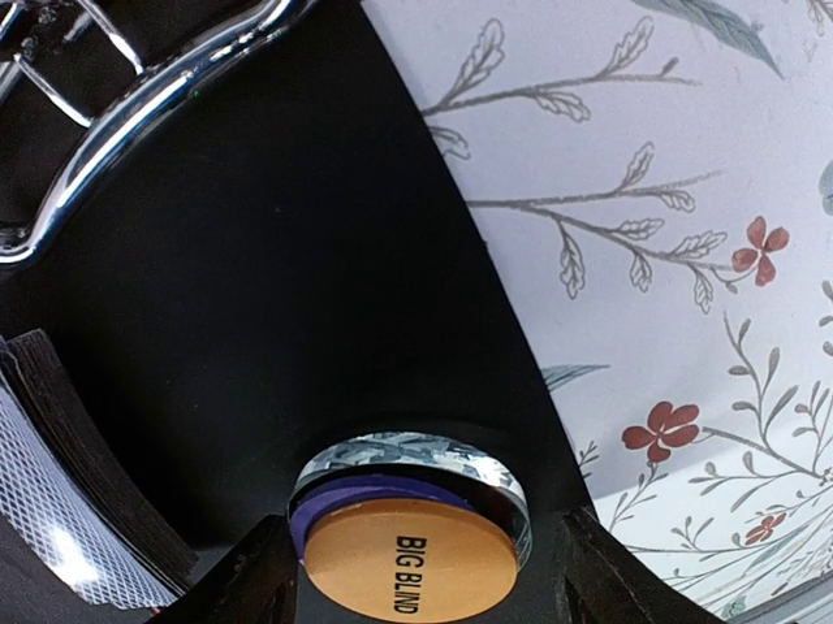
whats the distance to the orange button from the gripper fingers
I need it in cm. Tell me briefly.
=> My estimate: 1.0 cm.
